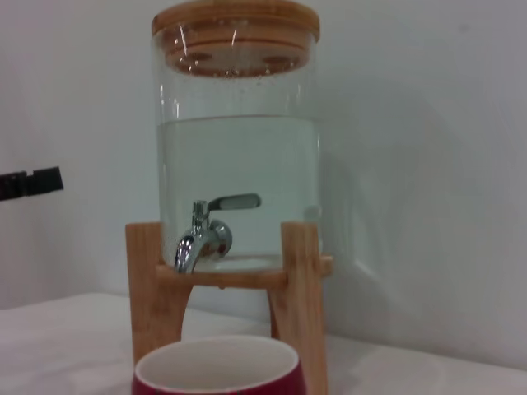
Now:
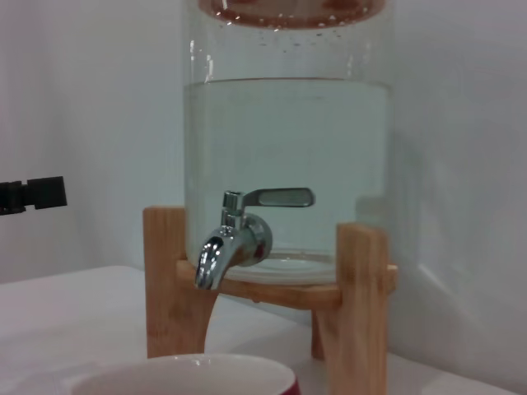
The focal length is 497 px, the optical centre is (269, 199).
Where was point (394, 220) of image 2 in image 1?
[332, 225]
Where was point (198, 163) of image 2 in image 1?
[170, 183]
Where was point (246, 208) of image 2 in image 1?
[210, 213]
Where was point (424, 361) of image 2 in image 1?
[363, 340]
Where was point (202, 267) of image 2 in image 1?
[178, 259]
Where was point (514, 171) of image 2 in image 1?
[416, 179]
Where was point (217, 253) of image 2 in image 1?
[190, 247]
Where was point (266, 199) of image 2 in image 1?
[225, 204]
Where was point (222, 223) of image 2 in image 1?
[193, 225]
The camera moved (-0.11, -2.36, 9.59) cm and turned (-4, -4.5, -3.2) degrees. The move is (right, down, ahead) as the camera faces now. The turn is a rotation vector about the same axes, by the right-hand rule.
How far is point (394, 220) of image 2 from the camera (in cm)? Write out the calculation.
In image 1: (332, 225)
Lens distortion: small
Without the rotation = (332, 225) rotated by (4, 4.5, 3.2) degrees = (371, 195)
Disparity in y = 195 - 220 = -25 px
Pixels from centre = 195 - 199 = -4 px
Depth = (focal length * move down - pixels from centre * move ahead) / disparity = (497 * (-2.36) - (-4) * 9.59) / (-25) = (-1172.92 - (-38.36)) / (-25) = -1134.56 / (-25) = 45.4 cm
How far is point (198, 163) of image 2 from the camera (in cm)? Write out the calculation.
In image 1: (170, 183)
Lens distortion: small
Without the rotation = (170, 183) rotated by (4, 4.5, 3.2) degrees = (212, 144)
Disparity in y = 144 - 163 = -19 px
Pixels from centre = 144 - 199 = -55 px
Depth = (focal length * move down - pixels from centre * move ahead) / disparity = (497 * (-2.36) - (-55) * 9.59) / (-19) = (-1172.92 - (-527.45)) / (-19) = -645.47 / (-19) = 34.0 cm
